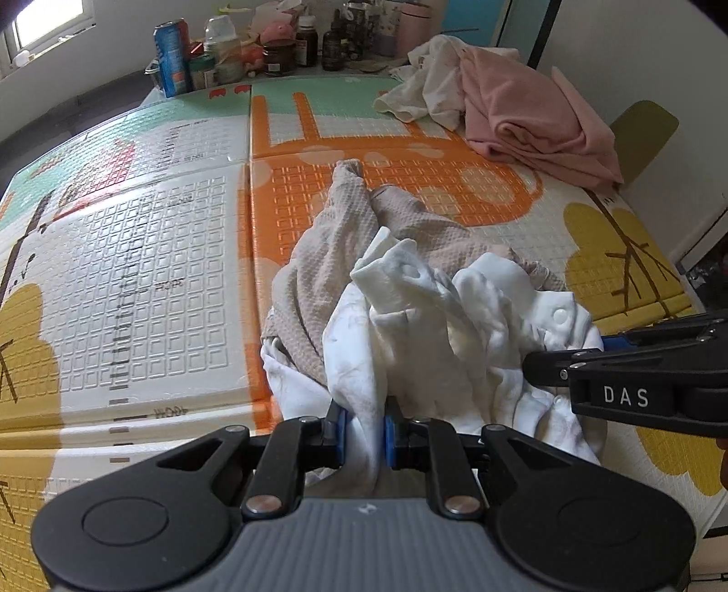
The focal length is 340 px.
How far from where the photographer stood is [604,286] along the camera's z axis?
0.319 meters

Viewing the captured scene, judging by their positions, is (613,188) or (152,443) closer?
(152,443)

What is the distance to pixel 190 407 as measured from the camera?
8.38 inches

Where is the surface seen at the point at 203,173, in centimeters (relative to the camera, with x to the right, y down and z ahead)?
(-18.8, -17.0, 33.4)

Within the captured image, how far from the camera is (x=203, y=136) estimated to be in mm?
388

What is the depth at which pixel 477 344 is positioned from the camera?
5.81 inches

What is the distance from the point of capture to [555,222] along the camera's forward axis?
35.6cm

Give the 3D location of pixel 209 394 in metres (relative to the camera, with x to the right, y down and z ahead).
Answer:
(-0.111, 0.052, 0.220)

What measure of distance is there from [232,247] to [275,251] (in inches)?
1.61

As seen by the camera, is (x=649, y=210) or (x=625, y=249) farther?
(x=649, y=210)

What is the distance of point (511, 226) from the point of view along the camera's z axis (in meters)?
0.340

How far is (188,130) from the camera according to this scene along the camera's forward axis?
39.7 cm

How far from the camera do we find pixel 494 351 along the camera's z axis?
0.163 m

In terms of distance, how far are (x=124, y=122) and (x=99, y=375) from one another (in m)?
0.503

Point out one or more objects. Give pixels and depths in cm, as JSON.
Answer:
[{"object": "play mat", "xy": [159, 254], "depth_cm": 27.2}, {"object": "white-and-beige garment", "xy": [409, 291], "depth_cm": 13.8}]

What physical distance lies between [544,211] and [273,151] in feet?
1.121

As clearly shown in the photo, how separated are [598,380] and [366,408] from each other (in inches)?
3.70

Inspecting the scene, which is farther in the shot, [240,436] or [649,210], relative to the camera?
[649,210]
